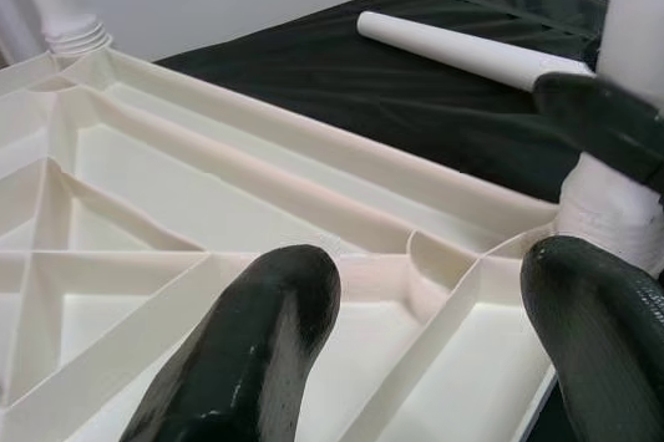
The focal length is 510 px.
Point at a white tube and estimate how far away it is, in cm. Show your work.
Location: (511, 65)
Edges: (469, 71), (477, 37)
Size in the image = sqrt((477 - 469)^2 + (71 - 37)^2) = 35 px
True size ≈ 2.8 cm
Depth = focal length * true size / size in the image = 510 * 2.8 / 35 = 40.8 cm
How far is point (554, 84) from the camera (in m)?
0.18
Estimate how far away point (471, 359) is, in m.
0.20
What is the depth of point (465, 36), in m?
0.42
